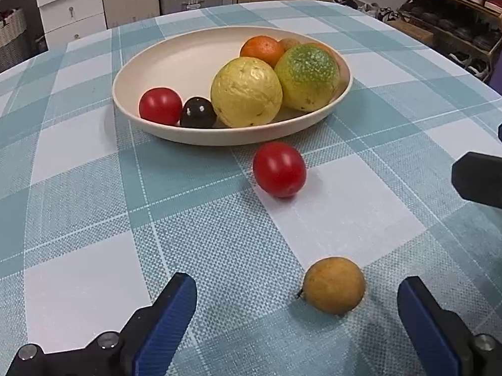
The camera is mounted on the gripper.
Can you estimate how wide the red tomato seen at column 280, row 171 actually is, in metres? About 0.028 m across.
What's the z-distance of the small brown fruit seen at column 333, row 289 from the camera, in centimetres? 11.8 cm or so.
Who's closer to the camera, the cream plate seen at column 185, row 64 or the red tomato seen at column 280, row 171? Closer: the red tomato
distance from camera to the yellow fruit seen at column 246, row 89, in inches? Depth: 6.9 in.
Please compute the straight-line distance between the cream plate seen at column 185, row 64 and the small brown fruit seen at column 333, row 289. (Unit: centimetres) Somewhere around 25.4 cm.
